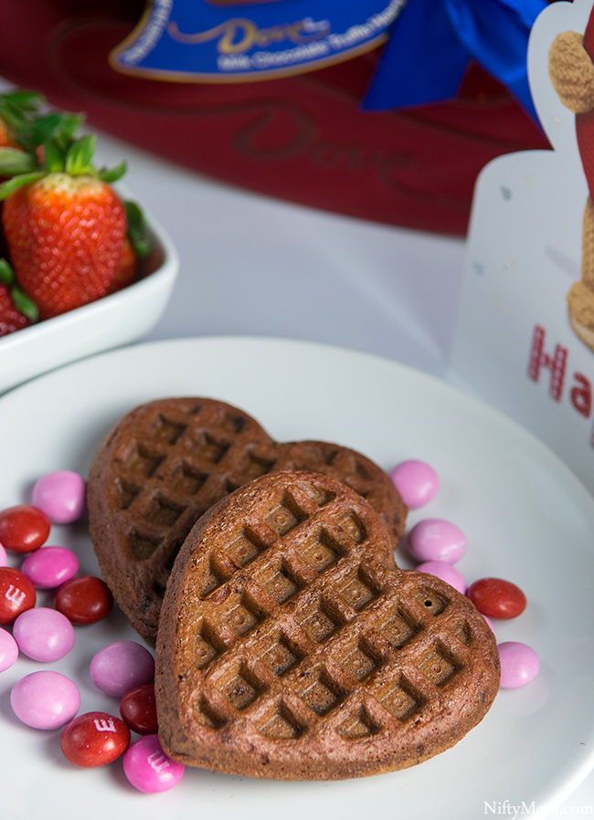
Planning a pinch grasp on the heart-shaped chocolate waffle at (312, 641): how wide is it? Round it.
about 0.07 m

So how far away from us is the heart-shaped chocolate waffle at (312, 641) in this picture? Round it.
about 0.25 m

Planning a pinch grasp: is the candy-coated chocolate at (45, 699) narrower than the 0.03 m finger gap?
yes

